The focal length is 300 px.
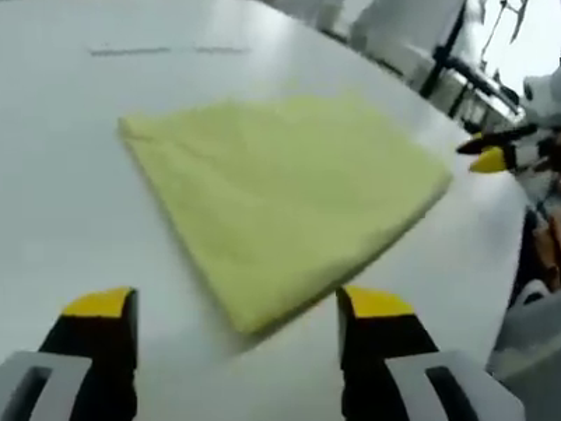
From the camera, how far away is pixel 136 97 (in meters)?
0.283

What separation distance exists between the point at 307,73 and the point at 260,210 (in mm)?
364

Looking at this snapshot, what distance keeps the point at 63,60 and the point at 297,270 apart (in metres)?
0.399

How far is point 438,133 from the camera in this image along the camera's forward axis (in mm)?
527

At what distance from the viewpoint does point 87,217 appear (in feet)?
0.572

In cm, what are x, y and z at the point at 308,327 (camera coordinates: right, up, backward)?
(1.9, -7.4, -17.7)

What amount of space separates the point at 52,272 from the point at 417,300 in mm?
263

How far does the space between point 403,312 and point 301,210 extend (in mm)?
160

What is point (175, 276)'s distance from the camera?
0.173 metres

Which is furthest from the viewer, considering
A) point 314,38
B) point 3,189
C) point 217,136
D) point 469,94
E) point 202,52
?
point 469,94

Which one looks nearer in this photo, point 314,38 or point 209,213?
point 209,213

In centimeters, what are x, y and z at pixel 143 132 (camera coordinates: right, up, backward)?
(-12.6, 7.1, -24.7)

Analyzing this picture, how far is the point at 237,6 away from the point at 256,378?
99.4cm

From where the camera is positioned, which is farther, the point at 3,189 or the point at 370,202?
the point at 370,202

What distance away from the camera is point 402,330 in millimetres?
87

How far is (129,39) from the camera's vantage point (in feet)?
1.250

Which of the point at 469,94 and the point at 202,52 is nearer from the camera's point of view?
the point at 202,52

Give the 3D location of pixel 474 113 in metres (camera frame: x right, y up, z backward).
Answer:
(1.772, 0.761, -2.135)

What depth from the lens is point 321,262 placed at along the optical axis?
217 millimetres

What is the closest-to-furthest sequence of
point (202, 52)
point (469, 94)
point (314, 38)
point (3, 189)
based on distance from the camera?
1. point (3, 189)
2. point (202, 52)
3. point (314, 38)
4. point (469, 94)

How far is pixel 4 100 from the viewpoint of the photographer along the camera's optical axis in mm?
204

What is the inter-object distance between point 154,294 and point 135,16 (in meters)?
0.605

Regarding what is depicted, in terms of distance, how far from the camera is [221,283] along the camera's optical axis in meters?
0.180
